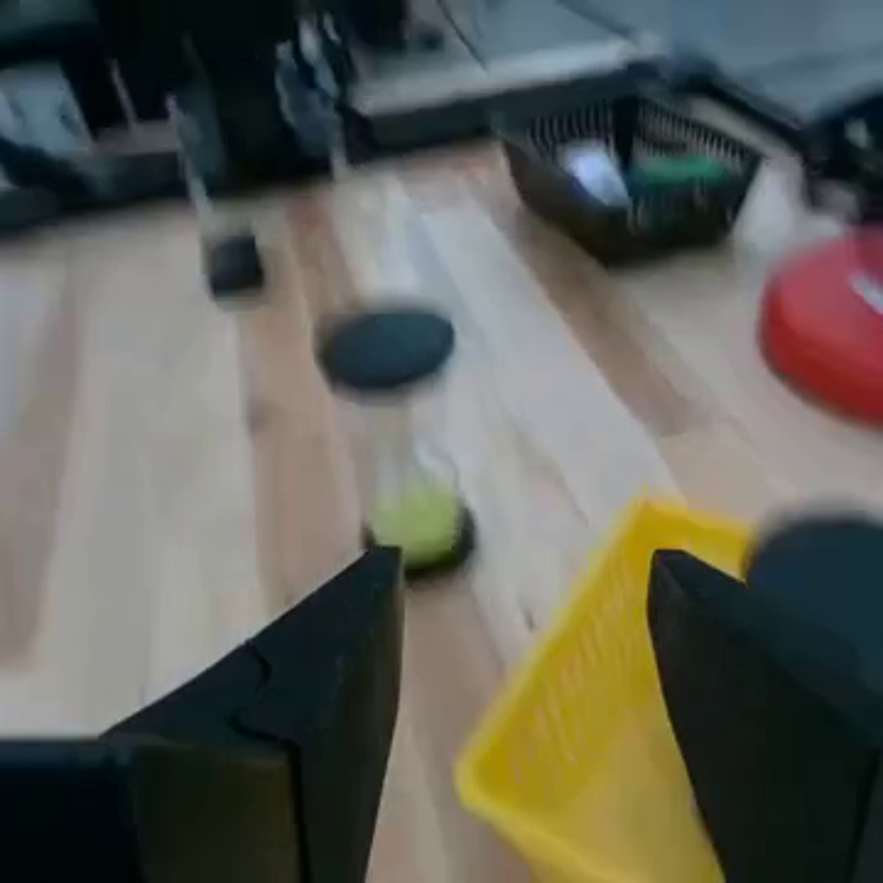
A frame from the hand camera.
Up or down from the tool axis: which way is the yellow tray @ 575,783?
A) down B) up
A)
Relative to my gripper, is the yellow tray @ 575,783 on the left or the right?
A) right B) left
A)
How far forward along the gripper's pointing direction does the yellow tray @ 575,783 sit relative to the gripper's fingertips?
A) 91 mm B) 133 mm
A)
